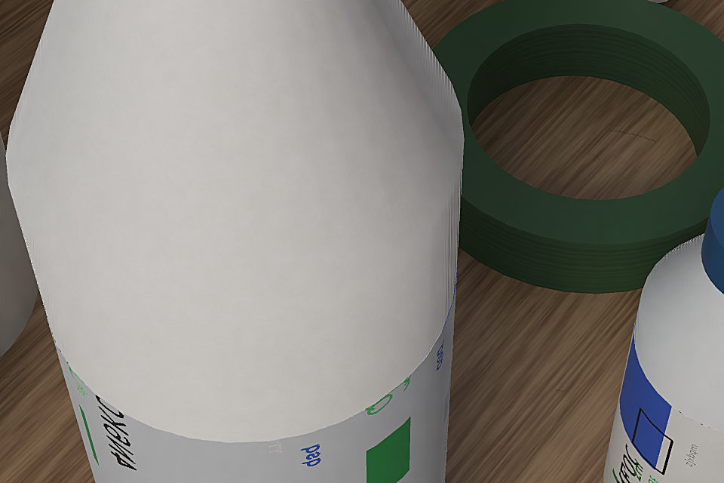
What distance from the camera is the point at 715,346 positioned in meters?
0.344

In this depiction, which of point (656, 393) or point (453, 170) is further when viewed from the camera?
point (656, 393)

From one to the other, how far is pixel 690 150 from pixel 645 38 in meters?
0.039

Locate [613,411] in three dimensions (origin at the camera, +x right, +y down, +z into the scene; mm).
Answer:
(72, 49, 439)

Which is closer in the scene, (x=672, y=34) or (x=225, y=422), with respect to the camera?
(x=225, y=422)

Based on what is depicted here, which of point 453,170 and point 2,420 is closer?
point 453,170

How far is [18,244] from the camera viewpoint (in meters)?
0.445

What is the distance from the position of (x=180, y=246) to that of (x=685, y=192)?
26.3cm

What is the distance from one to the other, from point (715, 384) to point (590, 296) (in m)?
0.120

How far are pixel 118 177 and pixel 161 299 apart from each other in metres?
0.020

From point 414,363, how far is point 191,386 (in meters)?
0.041

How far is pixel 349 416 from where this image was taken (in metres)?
0.262

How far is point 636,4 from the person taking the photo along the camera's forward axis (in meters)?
0.510

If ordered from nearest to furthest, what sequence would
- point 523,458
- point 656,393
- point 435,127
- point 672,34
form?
point 435,127 → point 656,393 → point 523,458 → point 672,34

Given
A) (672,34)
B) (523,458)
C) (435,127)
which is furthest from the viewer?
(672,34)

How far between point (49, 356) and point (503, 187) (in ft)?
0.473

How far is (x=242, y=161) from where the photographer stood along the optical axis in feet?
0.722

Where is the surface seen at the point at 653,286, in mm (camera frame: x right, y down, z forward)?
(69, 11, 363)

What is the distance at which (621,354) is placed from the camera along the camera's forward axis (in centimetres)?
45.1

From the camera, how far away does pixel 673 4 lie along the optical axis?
545 mm

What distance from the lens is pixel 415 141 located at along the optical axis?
237 millimetres

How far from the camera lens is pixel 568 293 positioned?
1.528 ft

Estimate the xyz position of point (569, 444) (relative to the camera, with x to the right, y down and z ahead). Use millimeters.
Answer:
(58, 57, 432)
